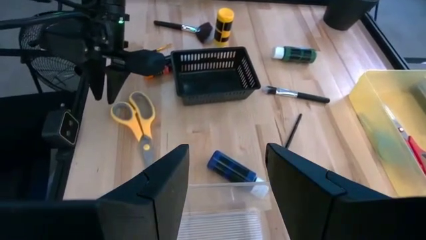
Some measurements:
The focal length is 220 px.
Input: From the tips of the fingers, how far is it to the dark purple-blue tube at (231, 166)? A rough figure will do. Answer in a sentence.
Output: Distance from the claw tips to the dark purple-blue tube at (231, 166) is estimated at 240 mm.
